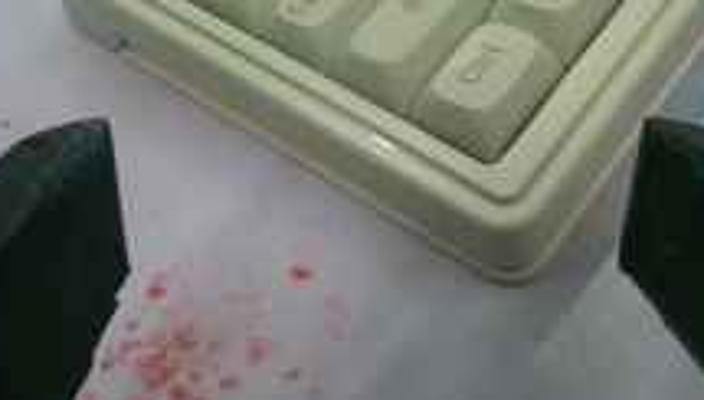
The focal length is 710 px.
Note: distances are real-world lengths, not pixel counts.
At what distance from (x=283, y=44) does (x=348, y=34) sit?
0.044ft

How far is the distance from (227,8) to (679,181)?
95 millimetres

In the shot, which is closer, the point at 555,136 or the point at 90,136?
the point at 90,136

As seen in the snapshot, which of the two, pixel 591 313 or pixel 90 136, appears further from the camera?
pixel 591 313

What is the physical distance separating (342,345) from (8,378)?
0.233 ft

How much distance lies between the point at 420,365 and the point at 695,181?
0.196 ft

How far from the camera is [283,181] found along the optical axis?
0.513 ft

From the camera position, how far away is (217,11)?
0.491ft

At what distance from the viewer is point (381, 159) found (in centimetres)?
12.7

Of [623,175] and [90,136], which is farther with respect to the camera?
[623,175]

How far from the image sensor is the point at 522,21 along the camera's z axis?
0.126m

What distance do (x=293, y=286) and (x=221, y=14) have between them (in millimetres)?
59

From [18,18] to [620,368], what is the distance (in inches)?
7.53

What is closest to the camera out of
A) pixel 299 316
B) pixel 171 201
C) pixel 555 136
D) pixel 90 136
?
pixel 90 136

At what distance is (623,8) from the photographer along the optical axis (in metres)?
0.128

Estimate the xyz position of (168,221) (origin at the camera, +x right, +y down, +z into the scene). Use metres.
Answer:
(-0.041, 0.005, 0.159)

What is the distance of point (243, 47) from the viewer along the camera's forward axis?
143mm

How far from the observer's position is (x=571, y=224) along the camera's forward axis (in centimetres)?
13.1

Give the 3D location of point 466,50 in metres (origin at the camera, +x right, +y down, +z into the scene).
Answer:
(0.020, -0.026, 0.124)

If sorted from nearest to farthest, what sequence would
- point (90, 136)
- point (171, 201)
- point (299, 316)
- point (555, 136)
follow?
point (90, 136), point (555, 136), point (299, 316), point (171, 201)

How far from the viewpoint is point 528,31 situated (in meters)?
0.126

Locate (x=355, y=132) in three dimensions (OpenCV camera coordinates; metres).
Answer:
(0.001, -0.012, 0.130)

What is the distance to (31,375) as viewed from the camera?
3.02 inches
